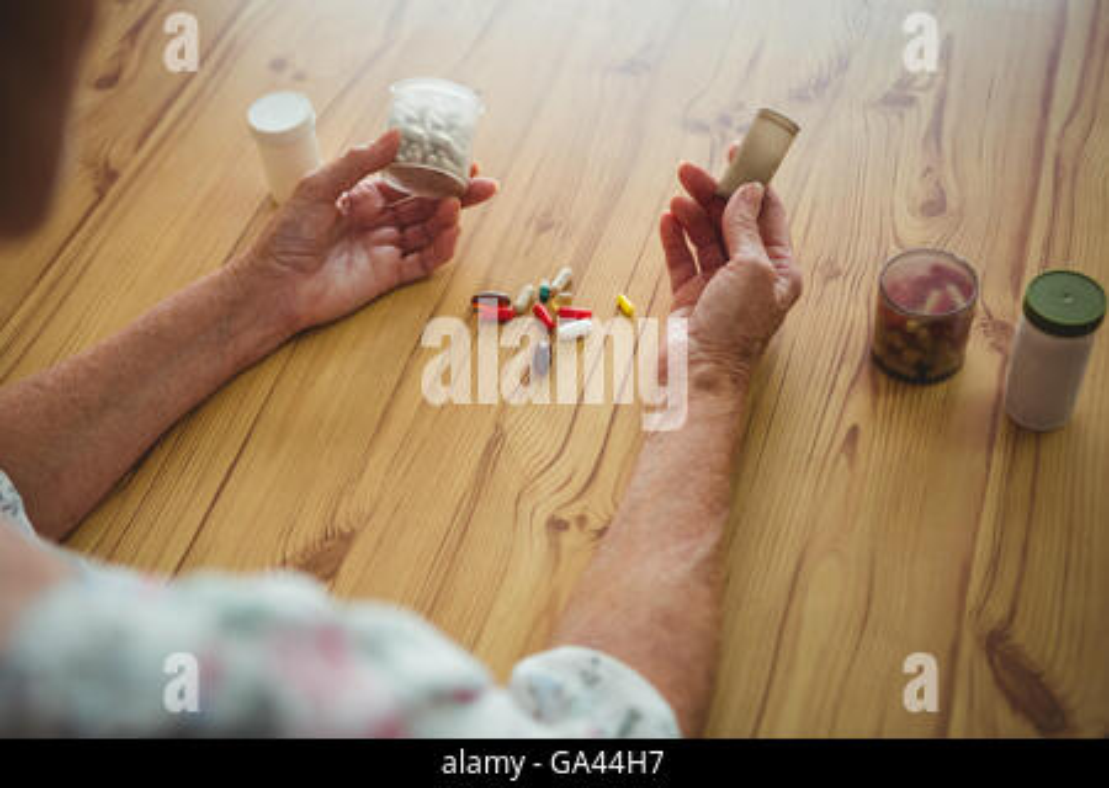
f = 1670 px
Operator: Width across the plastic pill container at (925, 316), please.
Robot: 4.8 cm.
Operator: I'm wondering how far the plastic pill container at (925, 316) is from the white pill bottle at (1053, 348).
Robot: 6.6 cm.
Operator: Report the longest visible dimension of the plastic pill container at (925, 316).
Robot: 7.0 cm.
